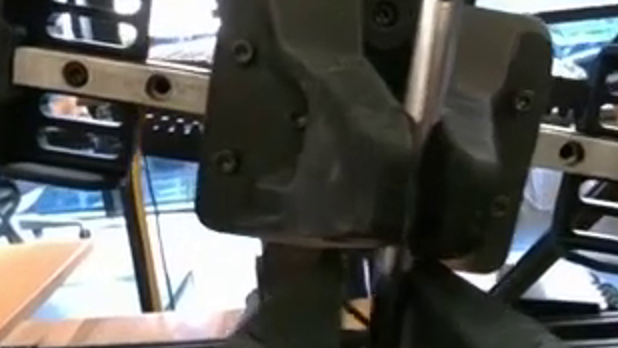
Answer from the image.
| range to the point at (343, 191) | 105mm. |
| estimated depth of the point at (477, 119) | 111mm. |
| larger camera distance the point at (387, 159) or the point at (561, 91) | The point at (561, 91). |
